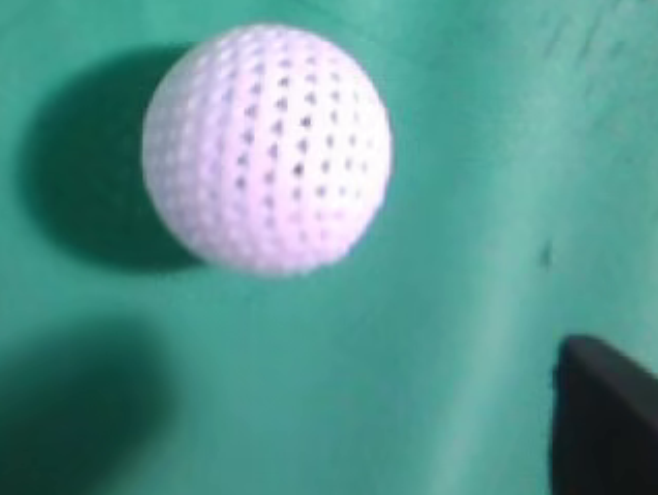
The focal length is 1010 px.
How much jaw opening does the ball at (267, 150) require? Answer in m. About 0.038 metres.
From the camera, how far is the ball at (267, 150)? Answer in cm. It's roughly 14.5 centimetres from the lens.
